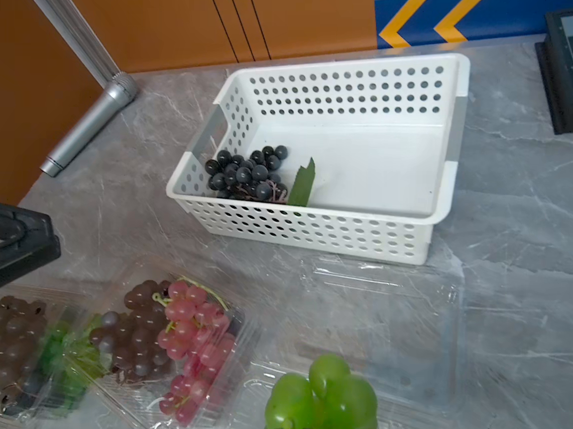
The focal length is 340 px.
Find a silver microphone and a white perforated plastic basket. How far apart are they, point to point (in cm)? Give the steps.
Silver microphone: pixel (121, 91), depth ≈ 64.9 cm
White perforated plastic basket: pixel (372, 116), depth ≈ 44.9 cm
Offset across the image ≈ 45.2 cm
Depth offset = 64.9 − 44.9 = 20.0 cm
Total distance = √(offset across the image² + depth offset²) = √(45.2² + 20.0²) = 49.4 cm
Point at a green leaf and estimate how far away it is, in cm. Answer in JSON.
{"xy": [302, 186], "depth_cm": 36.1}
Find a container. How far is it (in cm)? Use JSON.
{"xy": [409, 331], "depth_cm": 32.0}
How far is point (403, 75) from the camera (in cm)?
39.2
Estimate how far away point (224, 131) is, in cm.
52.5
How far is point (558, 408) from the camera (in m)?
0.26
